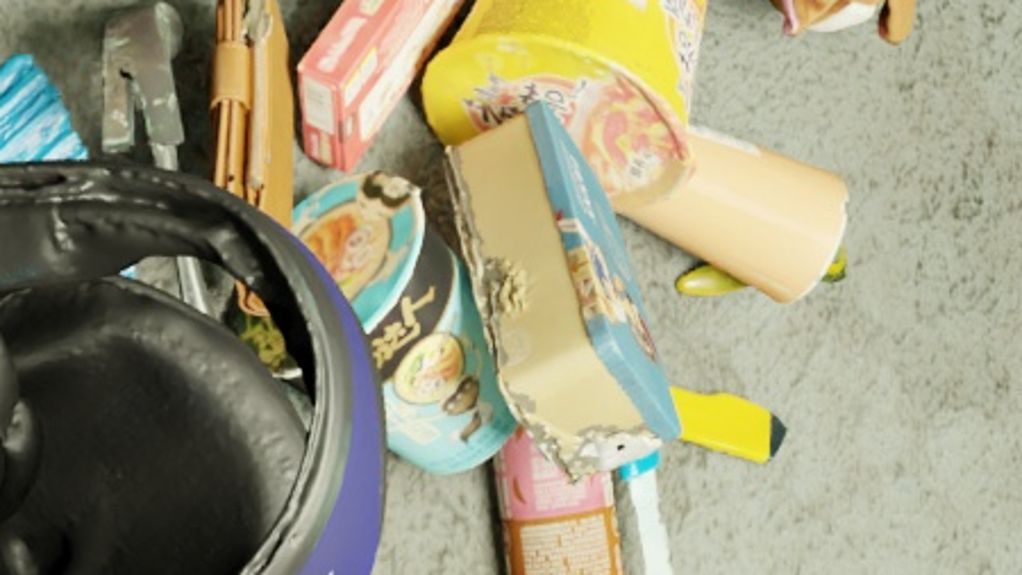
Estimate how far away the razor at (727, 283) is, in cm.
120.1
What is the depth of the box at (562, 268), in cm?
97.0
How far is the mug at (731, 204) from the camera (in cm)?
113.1
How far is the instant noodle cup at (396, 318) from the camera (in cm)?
97.1
